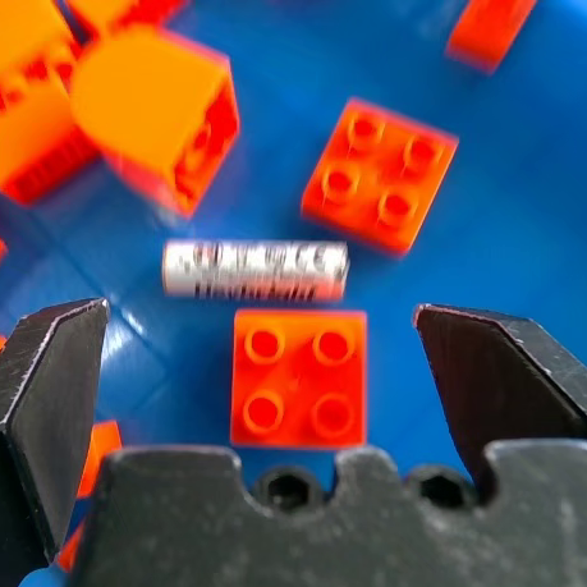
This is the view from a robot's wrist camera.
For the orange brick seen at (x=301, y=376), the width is 3 cm.
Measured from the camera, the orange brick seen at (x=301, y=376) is 12 cm away.
